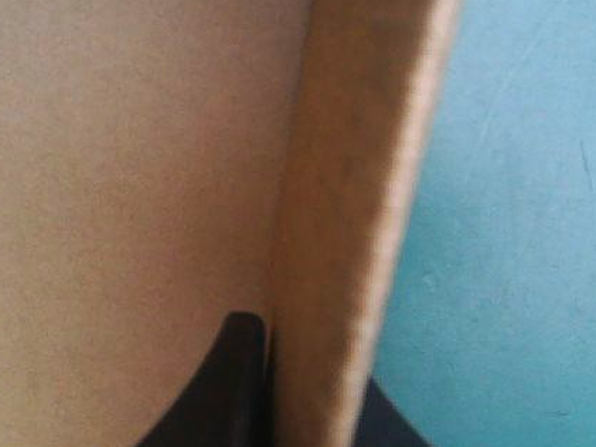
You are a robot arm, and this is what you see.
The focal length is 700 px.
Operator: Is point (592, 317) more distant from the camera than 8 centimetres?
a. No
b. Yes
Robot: b
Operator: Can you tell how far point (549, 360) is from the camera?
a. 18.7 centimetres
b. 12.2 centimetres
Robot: a
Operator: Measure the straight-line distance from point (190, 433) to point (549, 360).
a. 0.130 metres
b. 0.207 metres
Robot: a
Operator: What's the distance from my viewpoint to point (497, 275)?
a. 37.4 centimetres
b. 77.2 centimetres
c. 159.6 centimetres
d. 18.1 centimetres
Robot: d
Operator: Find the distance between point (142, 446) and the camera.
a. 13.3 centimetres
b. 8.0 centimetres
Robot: b
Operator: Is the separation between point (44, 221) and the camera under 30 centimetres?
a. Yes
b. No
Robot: a
